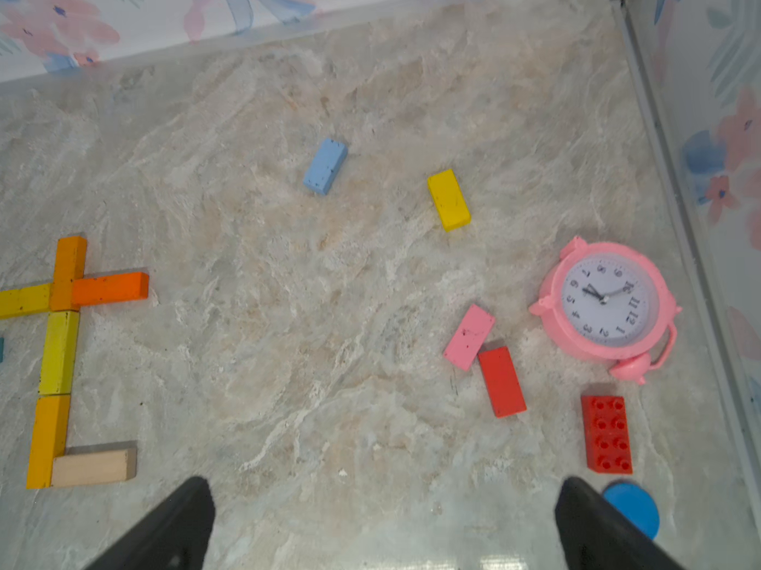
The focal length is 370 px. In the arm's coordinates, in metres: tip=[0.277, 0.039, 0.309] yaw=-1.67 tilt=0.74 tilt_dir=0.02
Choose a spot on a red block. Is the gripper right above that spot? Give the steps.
Red block: at (496, 364)
Where the gripper would land: (421, 423)
Error right in the picture ≈ 0.078 m
Error up in the picture ≈ 0.056 m
Picture right, in the arm's axes = (cos(yaw), sin(yaw)) = (cos(-1.67), sin(-1.67)) = (-0.099, -0.995)
Picture up, in the arm's axes = (-sin(yaw), cos(yaw)) = (0.995, -0.099)
Move = error right × picture right + error up × picture up = 0.078 × (-0.099, -0.995) + 0.056 × (0.995, -0.099) = (0.048, -0.083) m
Goal = tip + move = (0.277, 0.039) + (0.048, -0.083) = (0.325, -0.044) m
Distance to move = √(0.048² + (-0.083)²) = 0.096 m
Lined up (within 0.02 m)? 0.096 ≥ 0.02, so no
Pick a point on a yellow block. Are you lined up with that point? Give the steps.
Yellow block: at (445, 190)
Where the gripper would land: (421, 423)
Error right in the picture ≈ 0.032 m
Error up in the picture ≈ 0.239 m
Picture right, in the arm's axes = (cos(yaw), sin(yaw)) = (cos(-1.67), sin(-1.67)) = (-0.099, -0.995)
Picture up, in the arm's axes = (-sin(yaw), cos(yaw)) = (0.995, -0.099)
Move = error right × picture right + error up × picture up = 0.032 × (-0.099, -0.995) + 0.239 × (0.995, -0.099) = (0.235, -0.056) m
Goal = tip + move = (0.277, 0.039) + (0.235, -0.056) = (0.512, -0.017) m
Distance to move = √(0.235² + (-0.056)²) = 0.242 m
Lined up (within 0.02 m)? 0.242 ≥ 0.02, so no
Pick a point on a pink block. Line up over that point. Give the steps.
Pink block: at (478, 323)
Where the gripper would land: (421, 423)
Error right in the picture ≈ 0.062 m
Error up in the picture ≈ 0.096 m
Picture right, in the arm's axes = (cos(yaw), sin(yaw)) = (cos(-1.67), sin(-1.67)) = (-0.099, -0.995)
Picture up, in the arm's axes = (-sin(yaw), cos(yaw)) = (0.995, -0.099)
Move = error right × picture right + error up × picture up = 0.062 × (-0.099, -0.995) + 0.096 × (0.995, -0.099) = (0.089, -0.071) m
Goal = tip + move = (0.277, 0.039) + (0.089, -0.071) = (0.366, -0.032) m
Distance to move = √(0.089² + (-0.071)²) = 0.114 m
Lined up before the move (within 0.02 m)? 0.114 ≥ 0.02, so no
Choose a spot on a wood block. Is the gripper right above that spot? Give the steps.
Wood block: at (110, 466)
Where the gripper would land: (421, 423)
Error right in the picture ≈ -0.331 m
Error up in the picture ≈ -0.045 m
Picture right, in the arm's axes = (cos(yaw), sin(yaw)) = (cos(-1.67), sin(-1.67)) = (-0.099, -0.995)
Picture up, in the arm's axes = (-sin(yaw), cos(yaw)) = (0.995, -0.099)
Move = error right × picture right + error up × picture up = -0.331 × (-0.099, -0.995) + (-0.045) × (0.995, -0.099) = (-0.012, 0.334) m
Goal = tip + move = (0.277, 0.039) + (-0.012, 0.334) = (0.265, 0.373) m
Distance to move = √((-0.012)² + 0.334²) = 0.334 m
Lined up (within 0.02 m)? 0.334 ≥ 0.02, so no
